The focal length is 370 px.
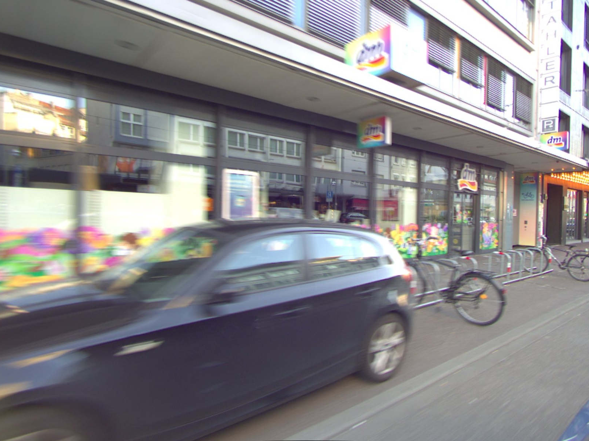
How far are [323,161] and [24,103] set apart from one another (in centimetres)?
624

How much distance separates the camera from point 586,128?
20862 millimetres

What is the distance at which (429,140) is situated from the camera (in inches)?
401

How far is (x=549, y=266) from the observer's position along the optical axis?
9254 mm

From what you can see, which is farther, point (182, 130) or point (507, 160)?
point (507, 160)

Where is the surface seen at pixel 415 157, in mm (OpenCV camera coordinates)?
(3454, -1712, 10241)

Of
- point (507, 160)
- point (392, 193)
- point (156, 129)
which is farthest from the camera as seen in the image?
point (507, 160)

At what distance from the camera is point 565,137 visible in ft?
49.8

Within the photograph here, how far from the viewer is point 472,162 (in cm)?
1228

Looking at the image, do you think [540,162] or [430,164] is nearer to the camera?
[430,164]

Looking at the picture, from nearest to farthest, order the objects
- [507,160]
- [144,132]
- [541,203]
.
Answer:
[144,132]
[507,160]
[541,203]

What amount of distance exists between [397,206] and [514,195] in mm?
7159

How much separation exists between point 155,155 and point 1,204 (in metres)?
2.01

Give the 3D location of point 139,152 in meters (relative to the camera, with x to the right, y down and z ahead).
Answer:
(-2.36, -1.00, 5.68)

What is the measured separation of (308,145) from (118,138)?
448cm

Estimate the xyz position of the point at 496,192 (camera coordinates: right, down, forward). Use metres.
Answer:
(7.58, -1.01, 13.39)

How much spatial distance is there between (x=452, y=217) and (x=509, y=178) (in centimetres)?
288

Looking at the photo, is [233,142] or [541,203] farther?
[541,203]

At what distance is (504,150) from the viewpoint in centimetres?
1184

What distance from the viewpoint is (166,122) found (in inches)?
247

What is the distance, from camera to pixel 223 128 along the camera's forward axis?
257 inches

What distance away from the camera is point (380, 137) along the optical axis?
7.58 meters

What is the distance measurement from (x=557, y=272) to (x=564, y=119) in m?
13.3
